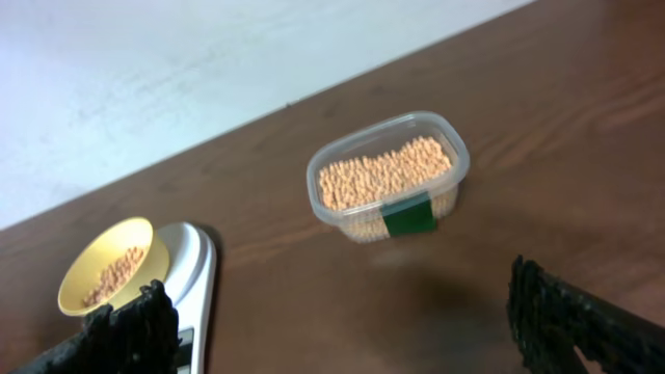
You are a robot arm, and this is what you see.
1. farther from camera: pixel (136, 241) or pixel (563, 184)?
pixel (136, 241)
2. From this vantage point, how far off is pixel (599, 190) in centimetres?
31.6
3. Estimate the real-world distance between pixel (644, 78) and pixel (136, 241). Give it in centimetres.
64.3
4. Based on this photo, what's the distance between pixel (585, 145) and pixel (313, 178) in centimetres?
29.2
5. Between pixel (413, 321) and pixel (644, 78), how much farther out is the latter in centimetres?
9.5
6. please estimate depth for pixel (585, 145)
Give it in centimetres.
35.5
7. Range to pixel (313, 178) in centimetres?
36.5
